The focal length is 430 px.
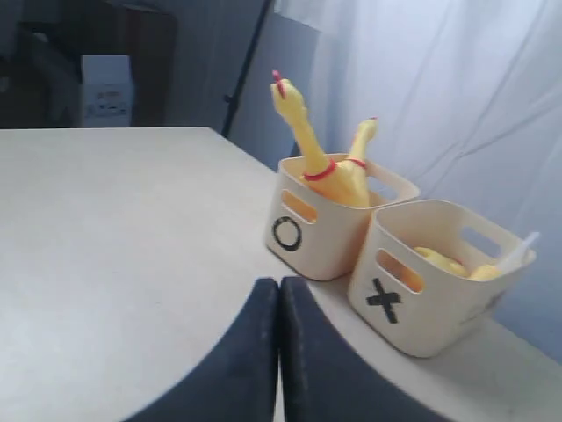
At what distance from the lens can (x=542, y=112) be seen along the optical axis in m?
0.758

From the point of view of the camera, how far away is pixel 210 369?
74 mm

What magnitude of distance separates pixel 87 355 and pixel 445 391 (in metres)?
0.424

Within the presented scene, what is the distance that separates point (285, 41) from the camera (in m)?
1.365

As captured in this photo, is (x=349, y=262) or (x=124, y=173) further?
(x=124, y=173)

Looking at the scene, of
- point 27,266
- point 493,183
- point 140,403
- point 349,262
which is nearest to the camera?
point 140,403

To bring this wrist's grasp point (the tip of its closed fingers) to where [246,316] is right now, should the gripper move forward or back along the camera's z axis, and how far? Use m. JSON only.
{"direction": "back", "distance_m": 0.027}

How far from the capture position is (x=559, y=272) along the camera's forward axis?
0.757 m

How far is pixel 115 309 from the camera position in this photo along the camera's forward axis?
52.5 centimetres

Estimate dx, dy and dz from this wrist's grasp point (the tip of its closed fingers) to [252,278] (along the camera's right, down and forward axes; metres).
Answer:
(-0.041, 0.097, 0.528)

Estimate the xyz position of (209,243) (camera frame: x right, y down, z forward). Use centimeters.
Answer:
(-11.5, 8.4, 70.3)

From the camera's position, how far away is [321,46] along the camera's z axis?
3.875 feet

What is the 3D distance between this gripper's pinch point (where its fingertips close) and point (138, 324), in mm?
444

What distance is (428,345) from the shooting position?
0.573 meters

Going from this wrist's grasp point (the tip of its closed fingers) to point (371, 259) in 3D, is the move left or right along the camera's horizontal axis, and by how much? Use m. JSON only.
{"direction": "right", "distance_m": 0.129}

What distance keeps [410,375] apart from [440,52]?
64.0 centimetres

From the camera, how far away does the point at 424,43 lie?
3.005 feet

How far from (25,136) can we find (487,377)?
92.3cm

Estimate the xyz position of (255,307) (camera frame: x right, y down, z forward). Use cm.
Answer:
(-0.5, 2.6, 9.7)

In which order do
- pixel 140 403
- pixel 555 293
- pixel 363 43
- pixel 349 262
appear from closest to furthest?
pixel 140 403
pixel 349 262
pixel 555 293
pixel 363 43

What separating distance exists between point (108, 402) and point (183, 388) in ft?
1.368

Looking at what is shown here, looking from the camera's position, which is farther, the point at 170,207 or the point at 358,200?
the point at 170,207

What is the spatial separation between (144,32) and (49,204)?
4.686ft

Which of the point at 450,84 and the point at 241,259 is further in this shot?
the point at 450,84

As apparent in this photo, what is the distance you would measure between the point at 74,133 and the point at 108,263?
1.568 feet

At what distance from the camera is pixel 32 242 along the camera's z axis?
599 millimetres

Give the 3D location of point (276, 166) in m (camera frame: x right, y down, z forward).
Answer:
(-0.013, -0.092, 1.530)
